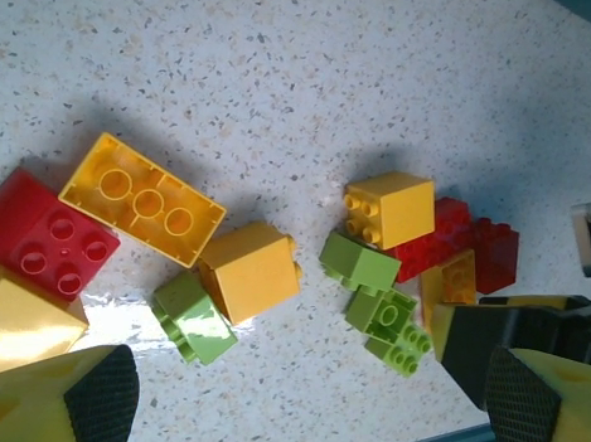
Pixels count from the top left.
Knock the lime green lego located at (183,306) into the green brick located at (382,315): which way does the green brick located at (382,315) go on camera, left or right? right
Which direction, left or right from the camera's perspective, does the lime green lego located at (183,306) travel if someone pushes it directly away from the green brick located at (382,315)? left
